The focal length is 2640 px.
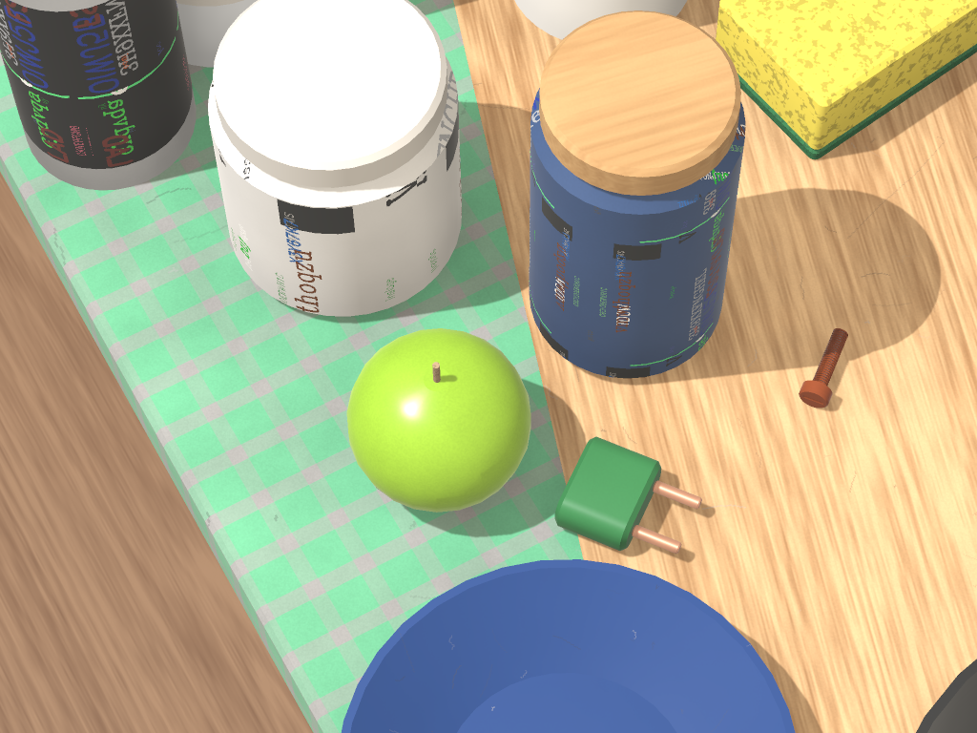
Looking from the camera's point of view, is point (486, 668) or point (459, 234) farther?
point (459, 234)

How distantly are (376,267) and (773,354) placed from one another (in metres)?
0.15

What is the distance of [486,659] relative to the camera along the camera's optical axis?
2.960 feet

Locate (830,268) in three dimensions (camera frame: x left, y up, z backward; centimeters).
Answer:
(-12.8, 3.7, -98.7)

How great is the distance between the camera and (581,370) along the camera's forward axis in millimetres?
967

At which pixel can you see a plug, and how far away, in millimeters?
(615, 496), 923 millimeters

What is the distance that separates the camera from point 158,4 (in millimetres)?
936

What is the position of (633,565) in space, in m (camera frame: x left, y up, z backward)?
(-0.051, -0.070, -0.929)

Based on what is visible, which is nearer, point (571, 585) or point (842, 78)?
point (571, 585)

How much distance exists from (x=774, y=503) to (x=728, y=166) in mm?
138

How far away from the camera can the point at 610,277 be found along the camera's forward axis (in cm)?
89.7

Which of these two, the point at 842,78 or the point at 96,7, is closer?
the point at 96,7

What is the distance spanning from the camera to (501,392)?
0.90 meters

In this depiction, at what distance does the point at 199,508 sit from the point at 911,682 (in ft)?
0.85

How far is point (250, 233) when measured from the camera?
0.94 metres

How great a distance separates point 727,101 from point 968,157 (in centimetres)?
18.7

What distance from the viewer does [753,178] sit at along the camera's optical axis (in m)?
1.01

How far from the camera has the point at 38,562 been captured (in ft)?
5.24
